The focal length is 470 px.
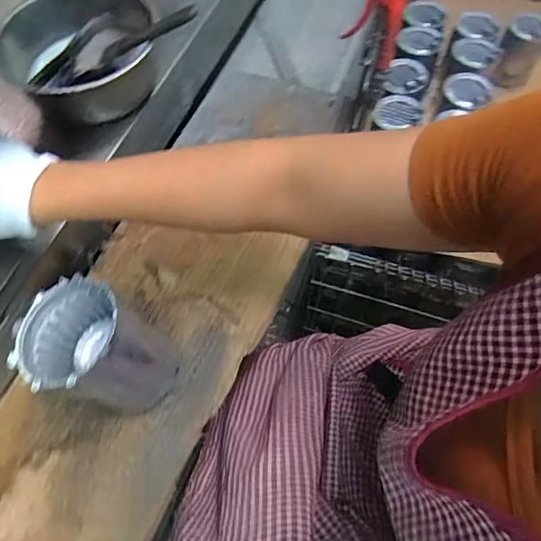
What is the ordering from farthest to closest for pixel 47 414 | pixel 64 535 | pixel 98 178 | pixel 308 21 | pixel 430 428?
1. pixel 308 21
2. pixel 47 414
3. pixel 64 535
4. pixel 98 178
5. pixel 430 428

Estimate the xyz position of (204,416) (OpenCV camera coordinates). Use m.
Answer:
(-0.065, 0.144, 0.459)

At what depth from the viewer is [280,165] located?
36.7 centimetres

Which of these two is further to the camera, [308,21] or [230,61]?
[308,21]

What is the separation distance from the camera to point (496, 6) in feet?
3.71

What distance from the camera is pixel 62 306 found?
1.377 ft

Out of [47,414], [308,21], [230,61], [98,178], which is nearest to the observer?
[98,178]

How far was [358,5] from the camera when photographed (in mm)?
824

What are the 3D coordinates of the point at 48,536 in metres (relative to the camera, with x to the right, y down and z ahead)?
(-0.198, 0.238, 0.417)

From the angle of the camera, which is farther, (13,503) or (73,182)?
(13,503)

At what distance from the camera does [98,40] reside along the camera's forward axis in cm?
59.8

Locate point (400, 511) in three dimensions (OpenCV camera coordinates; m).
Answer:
(0.090, 0.166, 0.323)

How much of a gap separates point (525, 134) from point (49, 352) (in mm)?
413

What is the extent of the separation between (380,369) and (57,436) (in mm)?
359

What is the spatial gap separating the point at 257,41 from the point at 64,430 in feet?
2.19

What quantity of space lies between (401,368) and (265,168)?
307 mm

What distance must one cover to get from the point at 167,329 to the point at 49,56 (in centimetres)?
36.1

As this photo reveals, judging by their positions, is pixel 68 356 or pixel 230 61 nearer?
pixel 68 356

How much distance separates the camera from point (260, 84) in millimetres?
676

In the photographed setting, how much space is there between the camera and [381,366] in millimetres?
566

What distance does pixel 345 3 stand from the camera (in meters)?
0.81

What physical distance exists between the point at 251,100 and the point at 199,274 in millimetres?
284

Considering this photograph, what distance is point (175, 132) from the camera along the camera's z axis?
0.68 m
